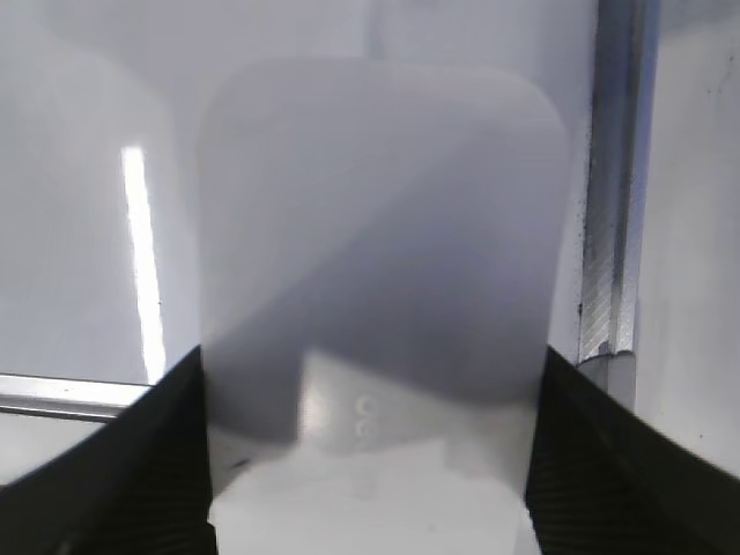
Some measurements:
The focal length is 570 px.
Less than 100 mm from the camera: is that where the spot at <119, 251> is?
No

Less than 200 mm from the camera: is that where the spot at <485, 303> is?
Yes

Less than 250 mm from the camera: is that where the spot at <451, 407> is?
Yes

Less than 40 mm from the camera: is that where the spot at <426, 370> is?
No

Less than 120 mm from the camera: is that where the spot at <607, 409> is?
Yes

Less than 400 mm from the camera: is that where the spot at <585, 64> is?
Yes

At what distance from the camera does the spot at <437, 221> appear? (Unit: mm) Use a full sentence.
Relative to the camera, the spot at <437, 221> sits at a depth of 95 mm.

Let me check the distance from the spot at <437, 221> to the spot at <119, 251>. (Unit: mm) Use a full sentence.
The actual distance between the spot at <437, 221> and the spot at <119, 251> is close to 187 mm.

